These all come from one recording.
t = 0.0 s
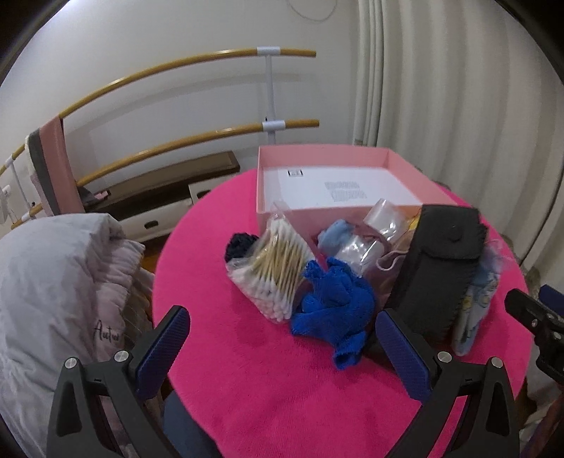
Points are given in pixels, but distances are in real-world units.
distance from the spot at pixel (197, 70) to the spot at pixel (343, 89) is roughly 48.8 in
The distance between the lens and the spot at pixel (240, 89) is 51.7 in.
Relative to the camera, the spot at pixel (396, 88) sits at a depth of 43.0 in.
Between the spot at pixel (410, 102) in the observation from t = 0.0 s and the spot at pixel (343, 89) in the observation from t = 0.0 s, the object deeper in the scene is the spot at pixel (343, 89) in the observation from t = 0.0 s.
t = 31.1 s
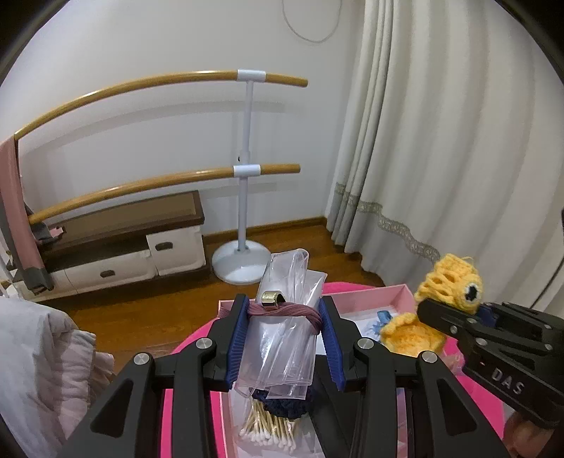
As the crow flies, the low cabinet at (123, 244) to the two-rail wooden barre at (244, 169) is 27.7 in.
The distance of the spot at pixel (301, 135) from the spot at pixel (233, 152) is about 18.1 in.
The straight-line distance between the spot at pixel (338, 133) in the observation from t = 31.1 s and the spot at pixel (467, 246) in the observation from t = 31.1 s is 44.3 in.
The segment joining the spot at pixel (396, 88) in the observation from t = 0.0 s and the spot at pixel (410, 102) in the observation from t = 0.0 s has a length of 6.4 in.
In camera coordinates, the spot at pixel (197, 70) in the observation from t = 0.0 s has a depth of 37.6 in.
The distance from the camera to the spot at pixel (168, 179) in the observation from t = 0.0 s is 51.0 in.
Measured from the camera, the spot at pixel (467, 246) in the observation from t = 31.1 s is 28.4 in away.
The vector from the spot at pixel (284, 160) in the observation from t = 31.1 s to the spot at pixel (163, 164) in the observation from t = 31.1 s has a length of 29.8 in.
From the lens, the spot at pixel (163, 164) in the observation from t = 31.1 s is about 40.7 in away.
